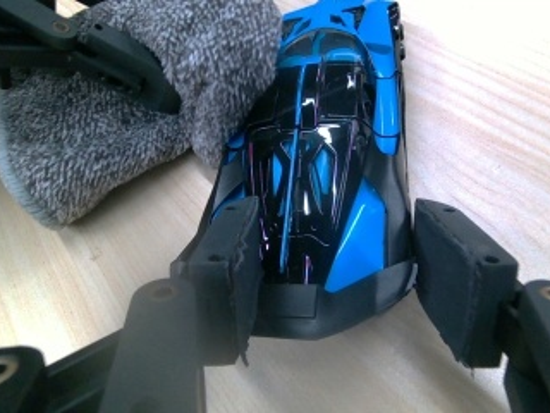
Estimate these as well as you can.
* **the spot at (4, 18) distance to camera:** 0.124 m.
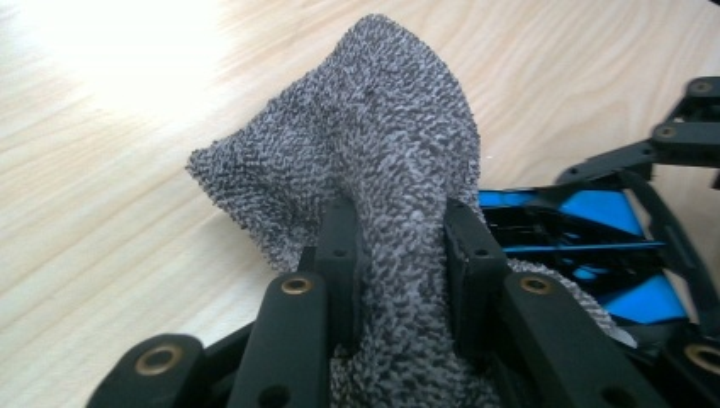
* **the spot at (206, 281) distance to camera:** 0.138 m.
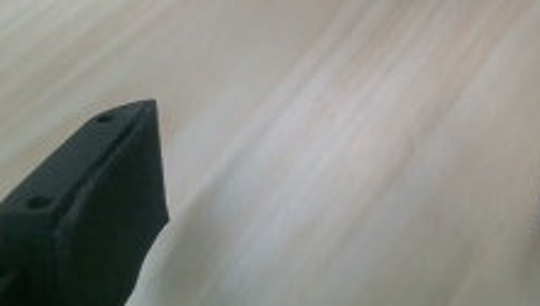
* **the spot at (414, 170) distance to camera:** 0.127 m.
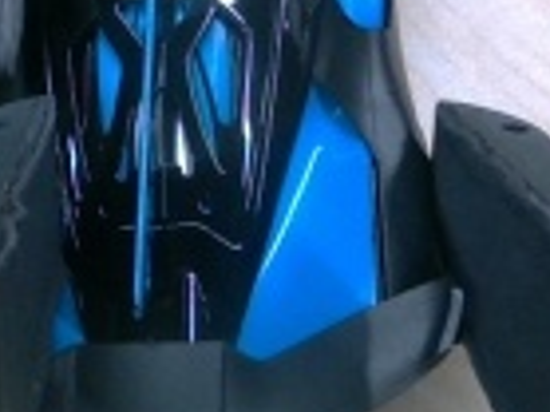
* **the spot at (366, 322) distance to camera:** 0.086 m.
